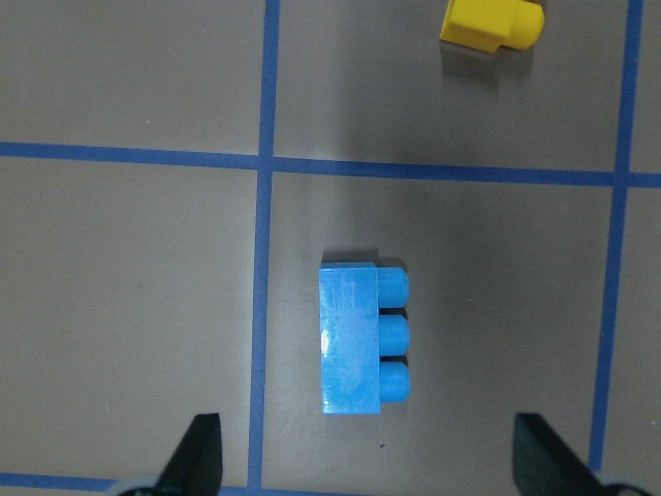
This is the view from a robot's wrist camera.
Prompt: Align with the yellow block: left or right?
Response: Right

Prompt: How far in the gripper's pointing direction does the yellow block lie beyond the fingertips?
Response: 14.5 cm

